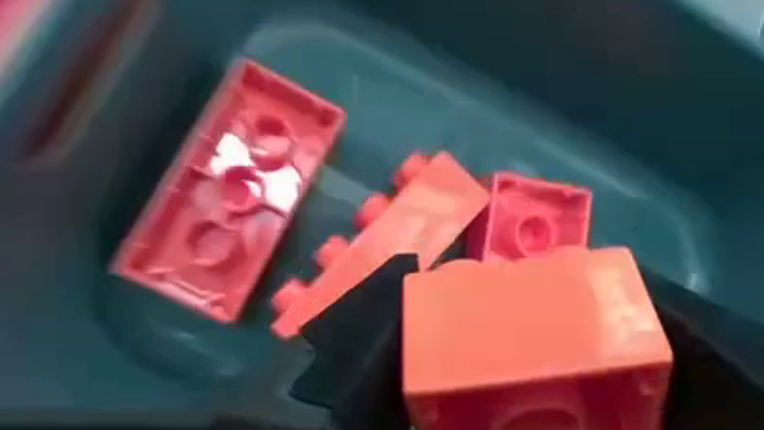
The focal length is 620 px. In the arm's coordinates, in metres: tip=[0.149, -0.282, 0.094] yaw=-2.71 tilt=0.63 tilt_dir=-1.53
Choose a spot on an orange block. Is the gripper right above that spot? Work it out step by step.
Orange block: pixel (535, 365)
Going straight down, the gripper lands at: (525, 284)
Error right in the image ≈ -0.012 m
Error up in the image ≈ -0.011 m
Image right, in the arm's axes = (cos(yaw), sin(yaw)) = (cos(-2.71), sin(-2.71)) = (-0.908, -0.418)
Image up, in the arm's axes = (-sin(yaw), cos(yaw)) = (0.418, -0.908)
Move = error right · image right + error up · image up = -0.012 · (-0.908, -0.418) + (-0.011) · (0.418, -0.908) = (0.006, 0.015) m
Target = tip + move = (0.149, -0.282) + (0.006, 0.015) = (0.155, -0.267) m
Length of the move = √(0.006² + 0.015²) = 0.016 m
Lined up (within 0.02 m)? 0.016 < 0.02, so yes
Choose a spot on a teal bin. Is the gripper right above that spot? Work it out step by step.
Teal bin: pixel (761, 157)
Going straight down, the gripper lands at: (525, 284)
Error right in the image ≈ 0.112 m
Error up in the image ≈ 0.047 m
Image right, in the arm's axes = (cos(yaw), sin(yaw)) = (cos(-2.71), sin(-2.71)) = (-0.908, -0.418)
Image up, in the arm's axes = (-sin(yaw), cos(yaw)) = (0.418, -0.908)
Move = error right · image right + error up · image up = 0.112 · (-0.908, -0.418) + 0.047 · (0.418, -0.908) = (-0.082, -0.089) m
Target = tip + move = (0.149, -0.282) + (-0.082, -0.089) = (0.067, -0.371) m
Length of the move = √((-0.082)² + (-0.089)²) = 0.121 m
Lined up (within 0.02 m)? 0.121 ≥ 0.02, so no
